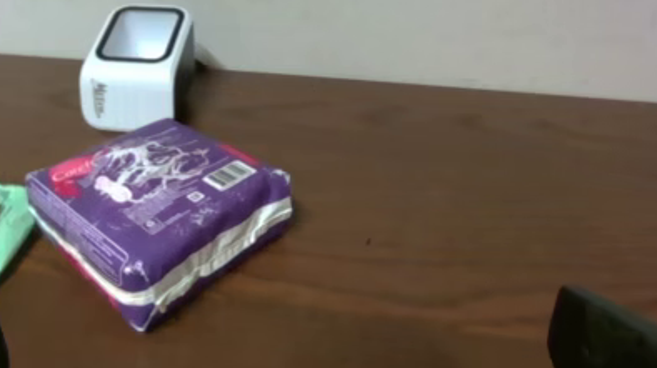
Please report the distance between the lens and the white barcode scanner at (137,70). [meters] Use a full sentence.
Along the camera's viewing axis, the white barcode scanner at (137,70) is 0.469 m out.
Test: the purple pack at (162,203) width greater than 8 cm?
Yes.
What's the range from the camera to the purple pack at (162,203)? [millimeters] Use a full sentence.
The purple pack at (162,203) has a depth from the camera of 310 mm.
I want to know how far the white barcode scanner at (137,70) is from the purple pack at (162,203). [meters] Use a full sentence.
Measured in 3D, the distance from the white barcode scanner at (137,70) to the purple pack at (162,203) is 0.195 m.
